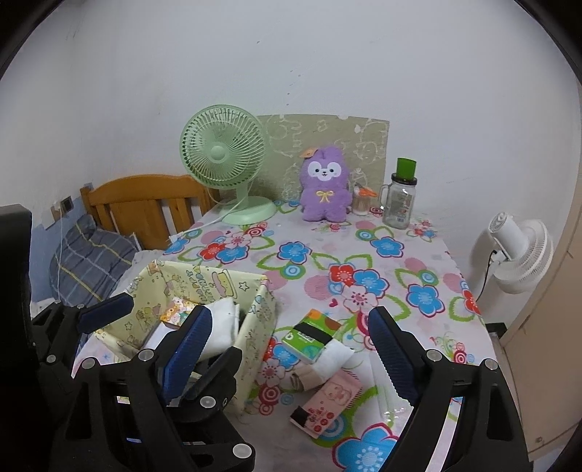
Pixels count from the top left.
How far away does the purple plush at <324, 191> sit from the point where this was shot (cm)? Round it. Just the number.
57
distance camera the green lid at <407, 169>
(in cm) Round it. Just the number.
48
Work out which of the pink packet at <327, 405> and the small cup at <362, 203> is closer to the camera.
pink packet
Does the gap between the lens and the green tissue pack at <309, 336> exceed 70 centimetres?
no
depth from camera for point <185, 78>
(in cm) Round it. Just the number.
54
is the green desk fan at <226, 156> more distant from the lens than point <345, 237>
no
